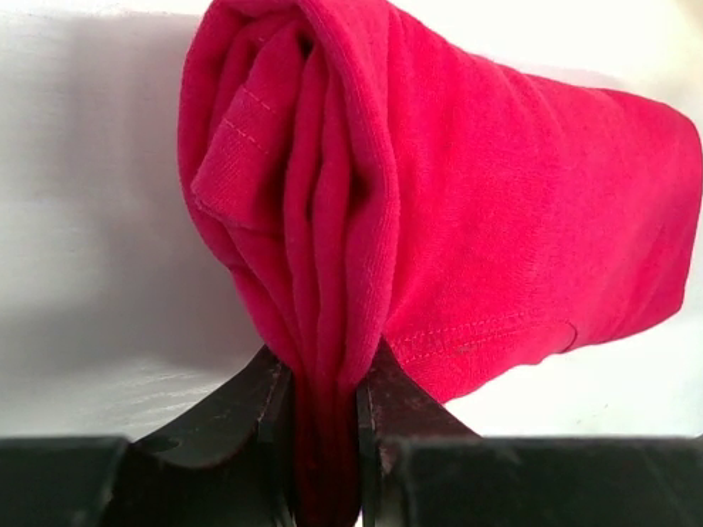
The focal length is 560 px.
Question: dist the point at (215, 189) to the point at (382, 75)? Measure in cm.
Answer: 4.2cm

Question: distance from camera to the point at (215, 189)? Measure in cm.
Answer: The camera is 10.3cm from the point at (215, 189).

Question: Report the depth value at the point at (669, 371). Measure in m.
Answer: Estimated at 0.394m.

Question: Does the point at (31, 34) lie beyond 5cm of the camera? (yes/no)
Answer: yes

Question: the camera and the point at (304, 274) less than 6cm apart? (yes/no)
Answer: no

